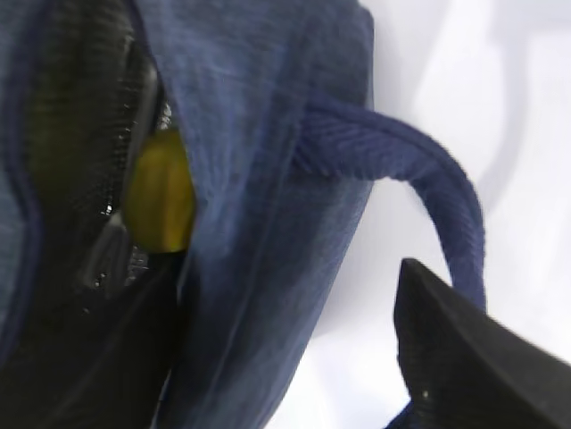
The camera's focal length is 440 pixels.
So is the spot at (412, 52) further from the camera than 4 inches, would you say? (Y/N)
Y
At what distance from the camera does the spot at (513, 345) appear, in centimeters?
7.9 centimeters
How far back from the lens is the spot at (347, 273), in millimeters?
287 millimeters
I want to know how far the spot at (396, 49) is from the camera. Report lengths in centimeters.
27.2 centimeters
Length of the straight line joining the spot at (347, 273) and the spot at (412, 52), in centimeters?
14.4 centimeters
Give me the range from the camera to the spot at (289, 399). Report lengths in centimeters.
30.9 centimeters
